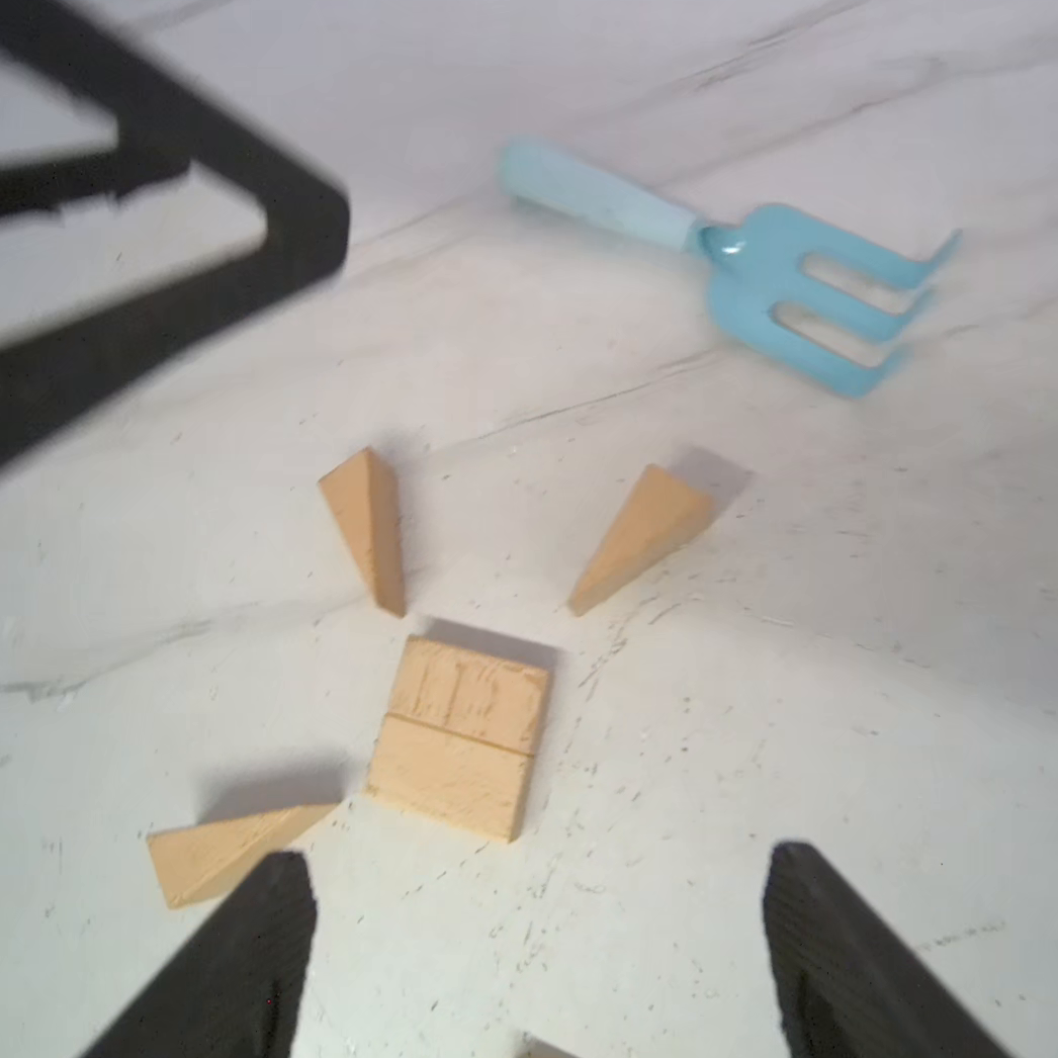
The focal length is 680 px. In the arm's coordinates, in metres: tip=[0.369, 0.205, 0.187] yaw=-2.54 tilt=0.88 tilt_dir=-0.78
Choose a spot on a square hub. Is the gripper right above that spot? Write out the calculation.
Square hub: pixel (463, 735)
Going straight down, the gripper lands at: (637, 840)
Gap right in the picture ≈ -0.064 m
Gap up in the picture ≈ 0.034 m
Picture right, in the arm's axes = (cos(yaw), sin(yaw)) = (cos(-2.54), sin(-2.54)) = (-0.824, -0.566)
Picture up, in the arm's axes = (-sin(yaw), cos(yaw)) = (0.566, -0.824)
Move = gap right × picture right + gap up × picture up = -0.064 × (-0.824, -0.566) + 0.034 × (0.566, -0.824) = (0.072, 0.008) m
Goal = tip + move = (0.369, 0.205) + (0.072, 0.008) = (0.441, 0.213) m
Length of the move = √(0.072² + 0.008²) = 0.072 m
Lined up (within 0.02 m)? 0.072 ≥ 0.02, so no
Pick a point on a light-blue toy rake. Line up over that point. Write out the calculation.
Light-blue toy rake: pixel (757, 260)
Going straight down, the gripper lands at: (637, 840)
Gap right in the picture ≈ 0.068 m
Gap up in the picture ≈ 0.228 m
Picture right, in the arm's axes = (cos(yaw), sin(yaw)) = (cos(-2.54), sin(-2.54)) = (-0.824, -0.566)
Picture up, in the arm's axes = (-sin(yaw), cos(yaw)) = (0.566, -0.824)
Move = gap right × picture right + gap up × picture up = 0.068 × (-0.824, -0.566) + 0.228 × (0.566, -0.824) = (0.073, -0.226) m
Goal = tip + move = (0.369, 0.205) + (0.073, -0.226) = (0.442, -0.021) m
Length of the move = √(0.073² + (-0.226)²) = 0.237 m
Lined up to begin with (within 0.02 m)? 0.237 ≥ 0.02, so no
